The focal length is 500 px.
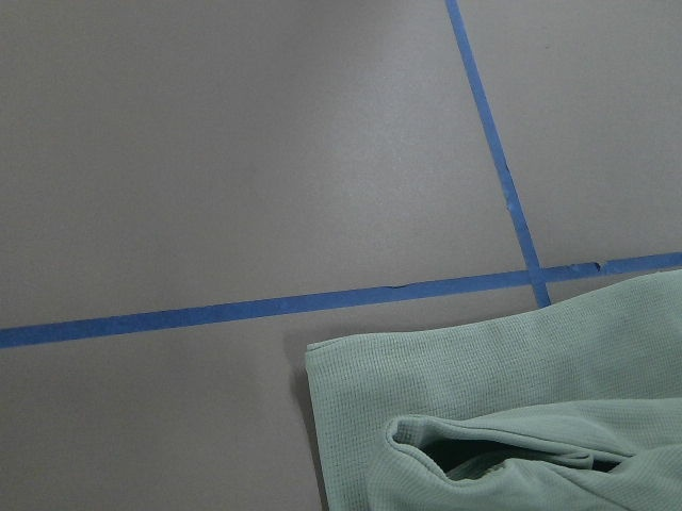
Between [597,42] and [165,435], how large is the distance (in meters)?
0.436

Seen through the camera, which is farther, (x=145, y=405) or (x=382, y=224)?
(x=382, y=224)

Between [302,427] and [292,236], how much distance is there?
0.109 metres

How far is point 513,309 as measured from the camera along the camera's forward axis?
0.312m

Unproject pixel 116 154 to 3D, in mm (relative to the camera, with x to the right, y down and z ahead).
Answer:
(-134, -62, 295)

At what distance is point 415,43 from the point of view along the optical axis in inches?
14.59

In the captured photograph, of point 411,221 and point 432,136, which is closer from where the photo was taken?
point 411,221

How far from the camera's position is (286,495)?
252mm

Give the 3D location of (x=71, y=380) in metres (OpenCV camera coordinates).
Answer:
(-0.136, 0.062, 0.250)

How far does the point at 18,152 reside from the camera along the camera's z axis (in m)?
0.284

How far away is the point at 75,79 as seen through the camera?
306 mm

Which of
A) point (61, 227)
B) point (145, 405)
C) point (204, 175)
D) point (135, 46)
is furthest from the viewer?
point (135, 46)

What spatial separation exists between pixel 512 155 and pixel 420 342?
0.159 meters

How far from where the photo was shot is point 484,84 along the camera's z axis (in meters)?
0.370

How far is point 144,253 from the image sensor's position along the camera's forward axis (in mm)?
278

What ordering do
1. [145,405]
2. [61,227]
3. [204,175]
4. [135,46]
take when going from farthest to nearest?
[135,46] → [204,175] → [61,227] → [145,405]

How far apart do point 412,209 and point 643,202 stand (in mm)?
180

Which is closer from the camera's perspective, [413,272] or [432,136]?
[413,272]

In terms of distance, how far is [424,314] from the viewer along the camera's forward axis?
299mm

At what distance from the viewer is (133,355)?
260 millimetres

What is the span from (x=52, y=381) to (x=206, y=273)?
9.3 cm

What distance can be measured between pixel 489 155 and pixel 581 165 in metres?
0.073

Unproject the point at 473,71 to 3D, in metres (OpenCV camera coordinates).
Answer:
(0.099, -0.141, 0.373)
